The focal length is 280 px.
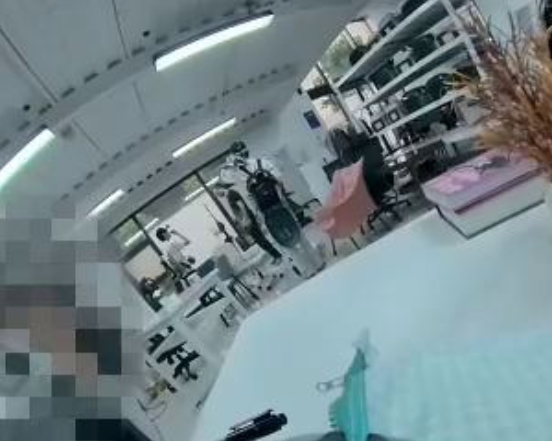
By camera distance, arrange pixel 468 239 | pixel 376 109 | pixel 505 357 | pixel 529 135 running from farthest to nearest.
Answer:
1. pixel 376 109
2. pixel 468 239
3. pixel 529 135
4. pixel 505 357

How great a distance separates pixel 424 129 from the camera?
325.0 centimetres

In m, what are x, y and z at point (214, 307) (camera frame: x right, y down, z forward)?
(-0.478, 0.628, 2.061)

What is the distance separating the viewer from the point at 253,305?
362.9 centimetres

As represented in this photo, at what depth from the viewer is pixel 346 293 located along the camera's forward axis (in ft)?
1.506

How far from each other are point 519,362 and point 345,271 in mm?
421

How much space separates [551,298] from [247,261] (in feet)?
12.598

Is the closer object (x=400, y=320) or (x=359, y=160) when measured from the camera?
(x=400, y=320)

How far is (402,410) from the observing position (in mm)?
177

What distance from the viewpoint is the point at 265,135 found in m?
5.339

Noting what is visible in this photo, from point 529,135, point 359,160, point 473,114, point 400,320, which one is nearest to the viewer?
point 529,135

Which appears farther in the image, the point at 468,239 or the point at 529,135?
the point at 468,239

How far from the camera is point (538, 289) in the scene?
189 mm

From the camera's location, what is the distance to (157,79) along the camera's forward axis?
3146mm

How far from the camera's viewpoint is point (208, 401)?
0.413 meters

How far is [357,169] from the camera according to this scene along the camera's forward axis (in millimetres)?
2844

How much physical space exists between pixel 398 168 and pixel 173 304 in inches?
101.88

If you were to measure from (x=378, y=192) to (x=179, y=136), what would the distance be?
3.169 meters

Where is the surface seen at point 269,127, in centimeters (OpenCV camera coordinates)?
(-14.9, -169.3, 533.0)

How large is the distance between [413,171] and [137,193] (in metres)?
4.625

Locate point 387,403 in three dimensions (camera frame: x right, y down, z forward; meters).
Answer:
(0.092, 0.158, 0.194)

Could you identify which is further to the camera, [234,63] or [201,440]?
[234,63]

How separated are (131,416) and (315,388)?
0.635ft
